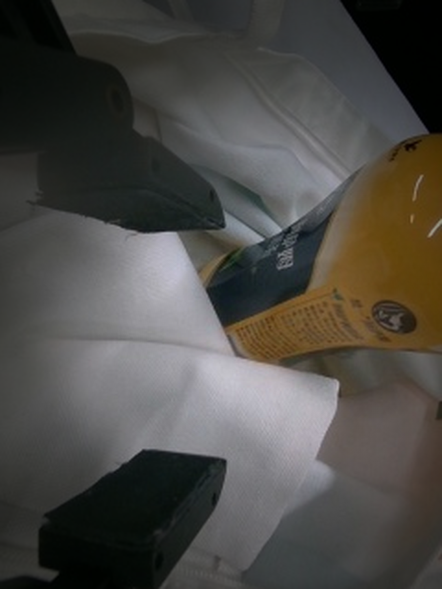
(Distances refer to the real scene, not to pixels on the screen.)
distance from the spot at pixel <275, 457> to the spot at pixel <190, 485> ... 2 inches
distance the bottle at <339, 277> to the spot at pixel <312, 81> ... 6 inches
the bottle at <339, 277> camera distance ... 4 inches
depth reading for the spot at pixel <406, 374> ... 7 inches
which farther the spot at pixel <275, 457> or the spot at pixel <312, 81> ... the spot at pixel <312, 81>
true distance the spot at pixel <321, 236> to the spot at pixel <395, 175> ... 1 inch
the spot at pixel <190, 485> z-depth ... 3 inches
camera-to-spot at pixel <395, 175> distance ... 4 inches
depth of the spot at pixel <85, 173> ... 3 inches
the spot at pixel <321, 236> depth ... 4 inches
